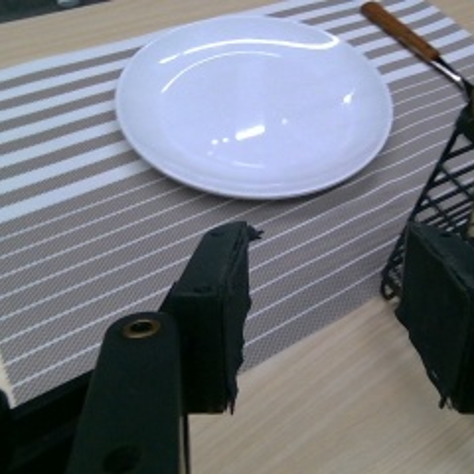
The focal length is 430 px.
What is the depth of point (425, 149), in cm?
32.4
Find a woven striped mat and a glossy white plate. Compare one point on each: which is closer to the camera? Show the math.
Woven striped mat: at (72, 216), depth ≈ 26.4 cm
Glossy white plate: at (255, 97), depth ≈ 33.3 cm
Comparison: 26.4 < 33.3
Answer: woven striped mat
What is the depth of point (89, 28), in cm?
37.4
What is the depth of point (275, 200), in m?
0.28
